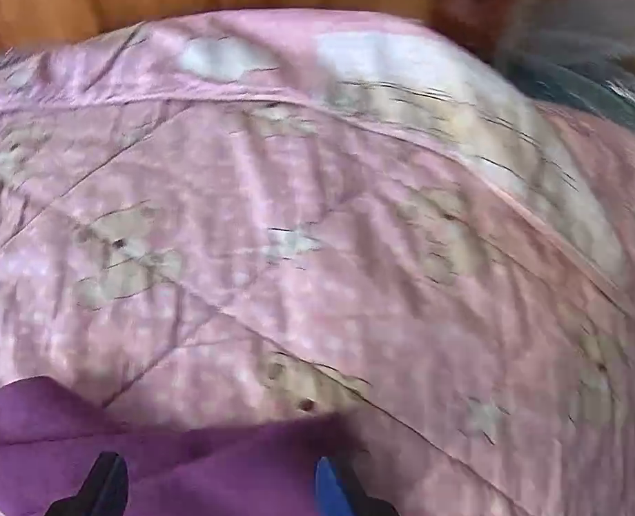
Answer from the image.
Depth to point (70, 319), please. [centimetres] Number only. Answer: 16.5
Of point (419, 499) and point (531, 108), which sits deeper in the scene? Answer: point (531, 108)
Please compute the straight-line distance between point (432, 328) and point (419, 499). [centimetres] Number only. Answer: 7.5
